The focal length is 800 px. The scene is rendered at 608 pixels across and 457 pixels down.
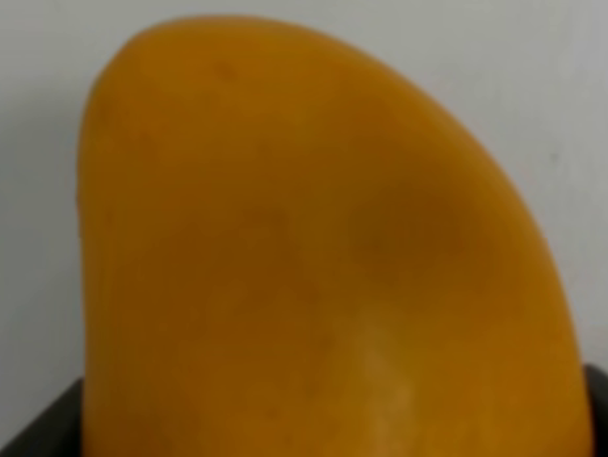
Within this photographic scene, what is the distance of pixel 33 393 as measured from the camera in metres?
0.143

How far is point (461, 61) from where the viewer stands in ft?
0.472

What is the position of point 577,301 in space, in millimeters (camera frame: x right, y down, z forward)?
(48, 13, 142)

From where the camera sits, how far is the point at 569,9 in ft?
0.470

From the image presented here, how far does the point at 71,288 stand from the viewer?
5.67 inches

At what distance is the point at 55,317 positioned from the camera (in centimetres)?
14.4

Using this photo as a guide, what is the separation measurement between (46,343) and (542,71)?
0.331 feet

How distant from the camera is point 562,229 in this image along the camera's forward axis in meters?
0.143

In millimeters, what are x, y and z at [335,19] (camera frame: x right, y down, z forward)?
(6, -38, 144)

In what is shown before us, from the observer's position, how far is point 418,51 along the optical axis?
144 mm

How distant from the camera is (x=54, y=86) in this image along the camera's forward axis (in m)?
0.145

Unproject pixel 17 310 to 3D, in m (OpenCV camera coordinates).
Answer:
(-0.051, 0.015, 0.143)

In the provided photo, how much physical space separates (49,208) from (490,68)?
8.3cm

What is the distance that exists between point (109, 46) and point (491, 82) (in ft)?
0.227

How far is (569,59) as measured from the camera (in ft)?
0.470

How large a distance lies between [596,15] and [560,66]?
0.036 ft

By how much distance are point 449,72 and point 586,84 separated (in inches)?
0.95

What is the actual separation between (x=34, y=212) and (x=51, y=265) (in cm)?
1.0
